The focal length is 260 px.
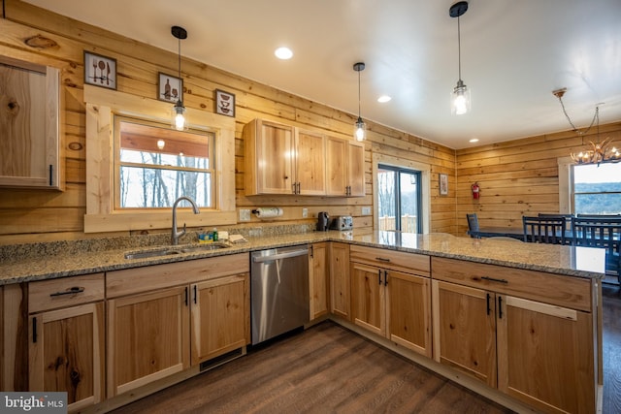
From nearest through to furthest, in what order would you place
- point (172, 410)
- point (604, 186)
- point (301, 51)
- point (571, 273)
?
1. point (571, 273)
2. point (172, 410)
3. point (301, 51)
4. point (604, 186)

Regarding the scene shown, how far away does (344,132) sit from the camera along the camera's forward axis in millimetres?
3740

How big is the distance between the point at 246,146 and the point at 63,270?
5.64 feet

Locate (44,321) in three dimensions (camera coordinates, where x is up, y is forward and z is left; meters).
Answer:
(-0.59, 1.33, 1.37)

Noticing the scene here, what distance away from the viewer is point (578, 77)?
273 centimetres

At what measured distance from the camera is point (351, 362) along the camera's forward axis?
6.63ft

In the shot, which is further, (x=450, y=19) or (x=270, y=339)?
(x=270, y=339)

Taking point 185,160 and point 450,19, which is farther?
point 185,160

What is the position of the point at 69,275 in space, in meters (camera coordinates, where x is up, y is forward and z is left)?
(-0.37, 1.38, 1.28)

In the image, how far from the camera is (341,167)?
10.6ft

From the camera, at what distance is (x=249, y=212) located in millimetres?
2715

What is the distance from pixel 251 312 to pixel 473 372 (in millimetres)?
1578

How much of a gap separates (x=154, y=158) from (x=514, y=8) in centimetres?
296

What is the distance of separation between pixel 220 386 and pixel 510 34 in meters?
3.43

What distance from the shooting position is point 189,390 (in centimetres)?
174

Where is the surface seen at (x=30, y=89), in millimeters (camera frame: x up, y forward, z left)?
(683, 1503, 1629)

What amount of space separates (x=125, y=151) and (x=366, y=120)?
3.18 metres

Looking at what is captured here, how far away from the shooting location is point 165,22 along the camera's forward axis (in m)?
1.94

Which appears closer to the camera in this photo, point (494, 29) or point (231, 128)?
point (494, 29)

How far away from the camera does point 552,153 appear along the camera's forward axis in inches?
188

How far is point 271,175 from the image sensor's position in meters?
2.61

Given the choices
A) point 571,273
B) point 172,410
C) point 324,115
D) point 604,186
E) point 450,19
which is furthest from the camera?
point 604,186

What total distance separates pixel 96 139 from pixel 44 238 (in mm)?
765
